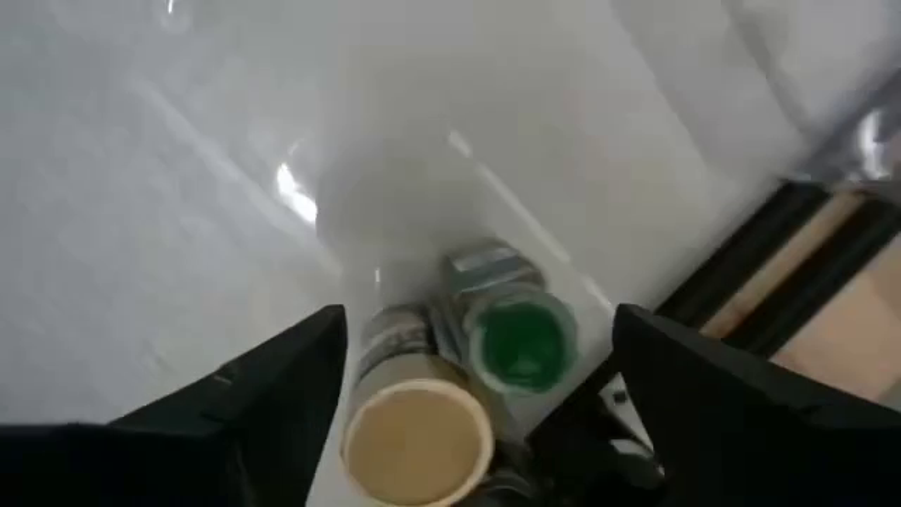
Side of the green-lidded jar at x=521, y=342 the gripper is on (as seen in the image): left
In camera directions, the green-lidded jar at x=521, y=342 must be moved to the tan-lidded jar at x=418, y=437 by 0.043 m left, 0.034 m down and 0.018 m back.
